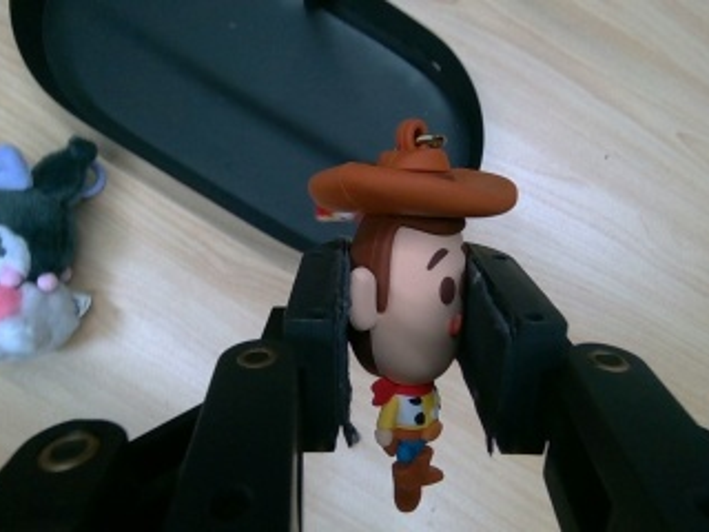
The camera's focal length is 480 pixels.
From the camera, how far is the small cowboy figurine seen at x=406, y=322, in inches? about 3.7 in
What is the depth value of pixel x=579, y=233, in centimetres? about 31.1 cm
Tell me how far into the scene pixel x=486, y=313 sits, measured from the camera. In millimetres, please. about 87 mm
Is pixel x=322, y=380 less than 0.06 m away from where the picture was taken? no
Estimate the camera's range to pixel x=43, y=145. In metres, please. about 0.306 m
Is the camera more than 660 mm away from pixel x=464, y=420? no
